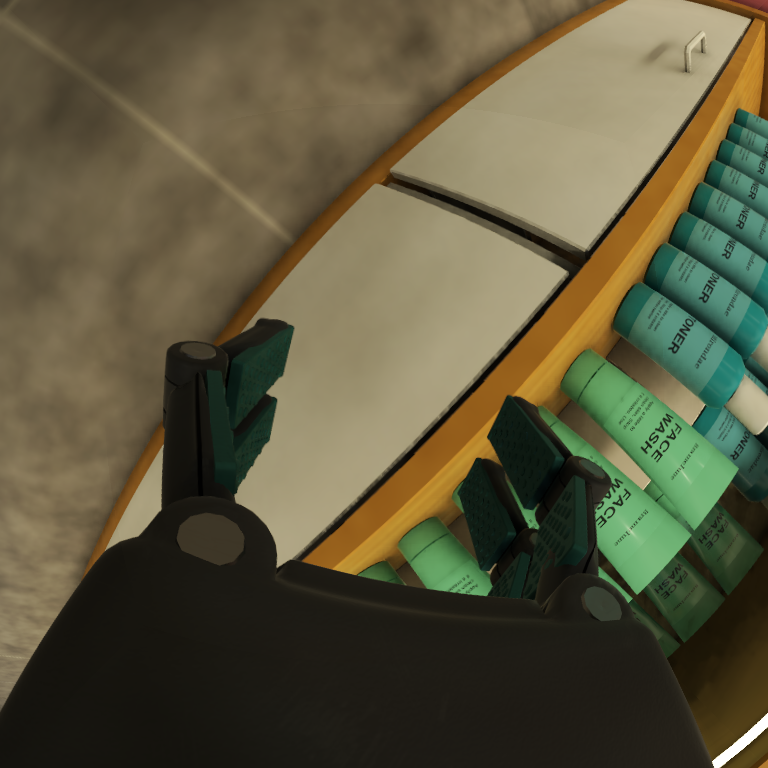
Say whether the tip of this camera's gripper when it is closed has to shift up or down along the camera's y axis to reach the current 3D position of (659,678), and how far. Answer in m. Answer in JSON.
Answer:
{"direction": "down", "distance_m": 0.022}

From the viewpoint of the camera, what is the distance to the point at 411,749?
0.018 m

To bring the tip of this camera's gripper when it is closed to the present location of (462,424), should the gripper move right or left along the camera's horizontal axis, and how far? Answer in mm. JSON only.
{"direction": "right", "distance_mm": 53}

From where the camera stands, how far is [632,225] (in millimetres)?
212

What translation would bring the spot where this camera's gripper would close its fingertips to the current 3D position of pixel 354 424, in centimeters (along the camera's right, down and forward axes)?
(-2.4, 1.5, 16.0)

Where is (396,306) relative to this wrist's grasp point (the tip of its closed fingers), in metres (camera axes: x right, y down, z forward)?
(0.011, -0.085, 0.179)

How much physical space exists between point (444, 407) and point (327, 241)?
259 mm

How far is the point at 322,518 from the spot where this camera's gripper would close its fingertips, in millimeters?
178

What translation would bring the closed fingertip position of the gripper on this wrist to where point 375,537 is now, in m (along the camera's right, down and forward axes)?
(-0.006, 0.095, 0.118)

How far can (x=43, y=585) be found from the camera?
489 mm

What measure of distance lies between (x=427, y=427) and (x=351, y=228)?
10.02 inches

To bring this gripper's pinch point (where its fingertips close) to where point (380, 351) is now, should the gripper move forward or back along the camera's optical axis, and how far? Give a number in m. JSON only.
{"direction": "forward", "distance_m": 0.171}

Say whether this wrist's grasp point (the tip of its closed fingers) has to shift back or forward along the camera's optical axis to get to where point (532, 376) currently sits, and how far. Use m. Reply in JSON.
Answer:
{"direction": "forward", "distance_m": 0.095}

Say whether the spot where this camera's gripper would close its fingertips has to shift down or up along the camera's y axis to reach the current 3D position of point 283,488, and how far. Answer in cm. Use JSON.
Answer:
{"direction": "down", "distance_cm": 7.7}

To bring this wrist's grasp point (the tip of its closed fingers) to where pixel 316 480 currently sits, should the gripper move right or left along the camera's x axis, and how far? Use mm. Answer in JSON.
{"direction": "left", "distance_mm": 57}

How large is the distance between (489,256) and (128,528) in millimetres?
637

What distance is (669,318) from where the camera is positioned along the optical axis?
0.221 meters

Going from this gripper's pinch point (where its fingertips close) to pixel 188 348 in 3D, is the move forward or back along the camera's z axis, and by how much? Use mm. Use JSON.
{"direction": "back", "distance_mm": 52}

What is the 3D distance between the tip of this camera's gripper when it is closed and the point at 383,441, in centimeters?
14.3

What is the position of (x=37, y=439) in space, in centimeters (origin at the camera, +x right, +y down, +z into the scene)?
(-53.1, 8.5, 35.7)
